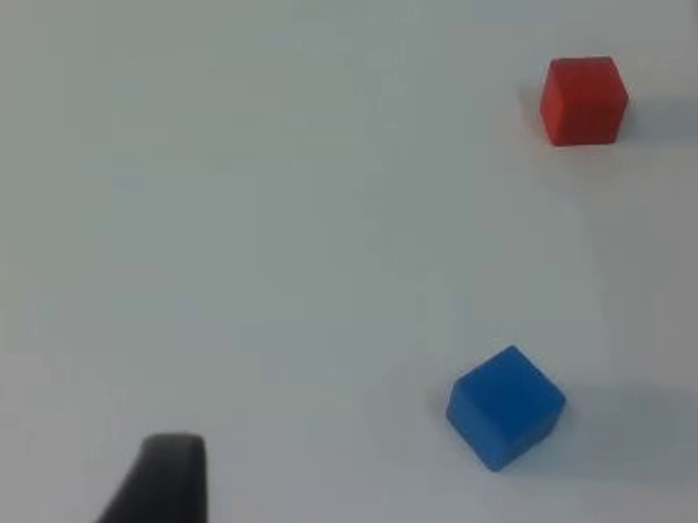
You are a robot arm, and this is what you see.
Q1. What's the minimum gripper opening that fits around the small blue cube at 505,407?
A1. 37 millimeters

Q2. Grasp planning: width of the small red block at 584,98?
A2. 38 millimeters

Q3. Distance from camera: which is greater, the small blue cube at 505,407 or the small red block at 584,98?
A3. the small red block

